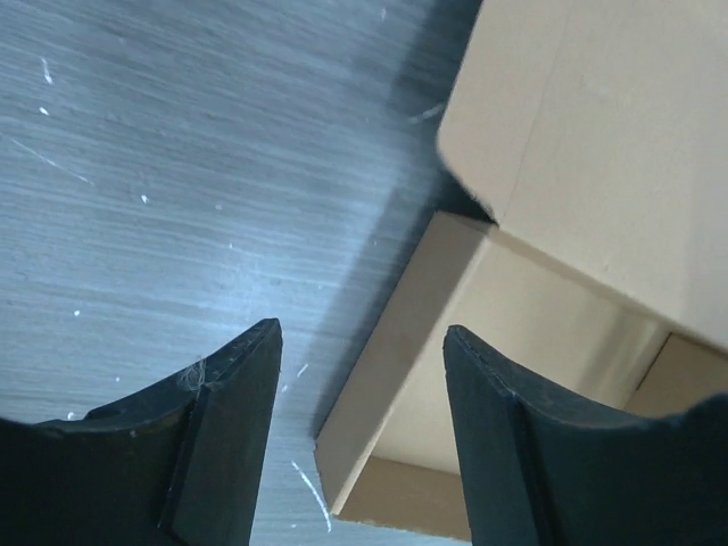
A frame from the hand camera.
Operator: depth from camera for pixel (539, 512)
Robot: About 6.9 cm.
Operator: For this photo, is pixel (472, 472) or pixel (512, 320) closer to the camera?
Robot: Pixel (472, 472).
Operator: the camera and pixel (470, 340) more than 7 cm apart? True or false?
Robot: True.
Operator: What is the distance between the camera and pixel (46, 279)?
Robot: About 22.7 cm.
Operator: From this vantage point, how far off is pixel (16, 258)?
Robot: About 22.0 cm.
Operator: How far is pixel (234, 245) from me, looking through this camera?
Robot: About 24.8 cm.
